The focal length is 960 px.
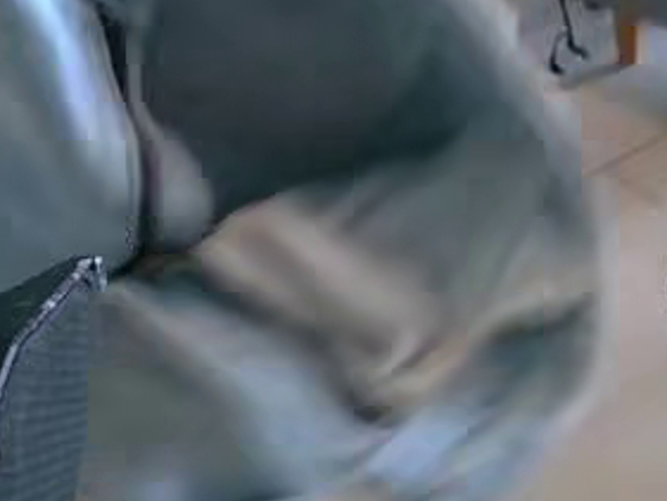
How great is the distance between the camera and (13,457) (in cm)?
8.1

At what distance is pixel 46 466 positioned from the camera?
88mm

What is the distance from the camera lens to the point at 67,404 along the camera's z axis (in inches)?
3.73

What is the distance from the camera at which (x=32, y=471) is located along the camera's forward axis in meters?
0.085

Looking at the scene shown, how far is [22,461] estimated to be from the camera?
8.3 centimetres

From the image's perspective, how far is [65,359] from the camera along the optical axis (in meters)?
0.094
